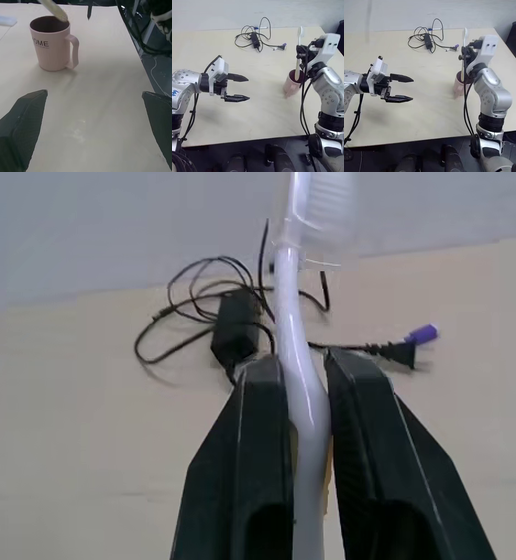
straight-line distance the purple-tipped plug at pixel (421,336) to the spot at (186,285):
12.8in
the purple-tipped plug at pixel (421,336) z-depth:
16.1in
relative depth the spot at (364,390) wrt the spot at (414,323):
-14.4in
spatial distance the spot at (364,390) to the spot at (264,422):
0.7in
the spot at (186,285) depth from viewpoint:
23.3in
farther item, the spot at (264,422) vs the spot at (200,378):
The spot at (200,378)
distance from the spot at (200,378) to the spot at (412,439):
16.1in
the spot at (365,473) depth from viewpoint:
2.5in
